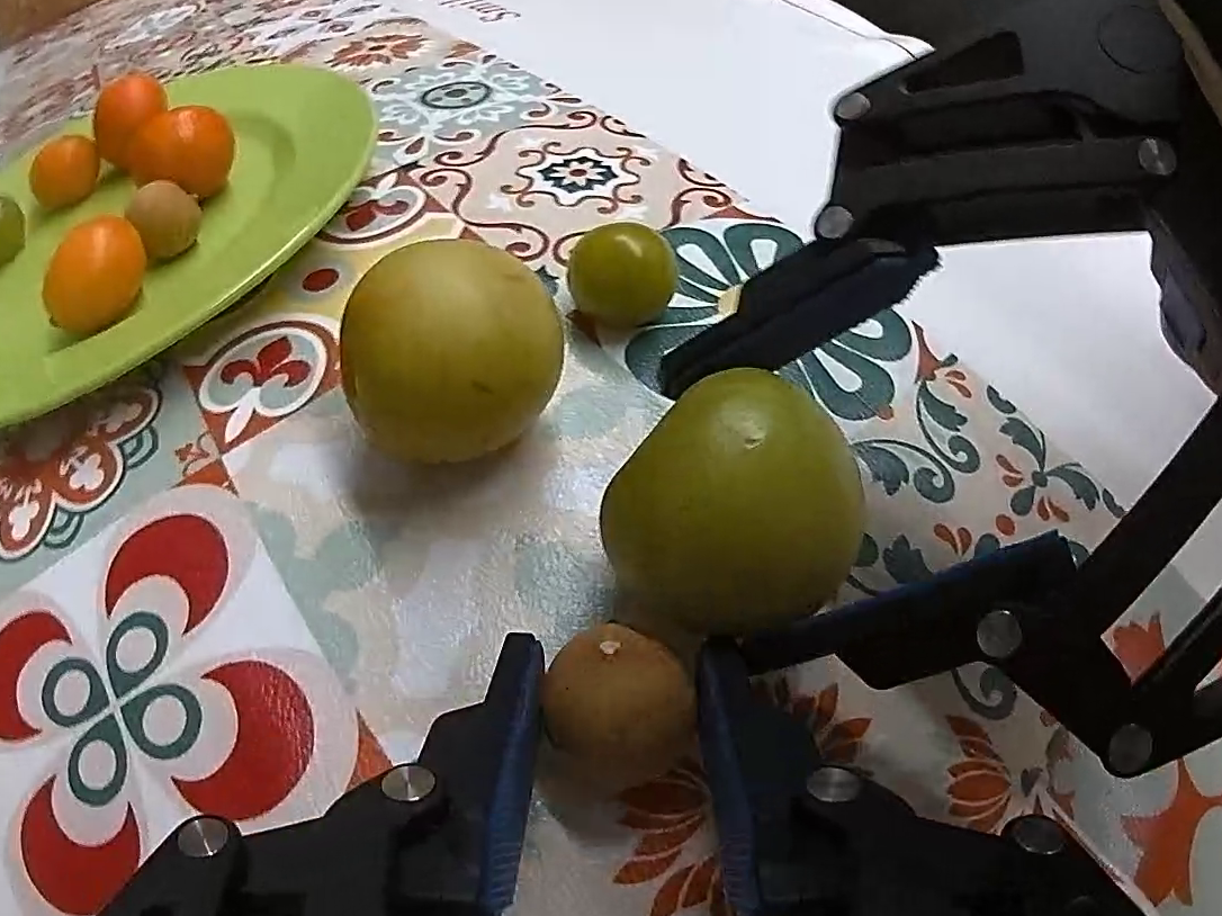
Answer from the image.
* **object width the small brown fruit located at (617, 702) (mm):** 26
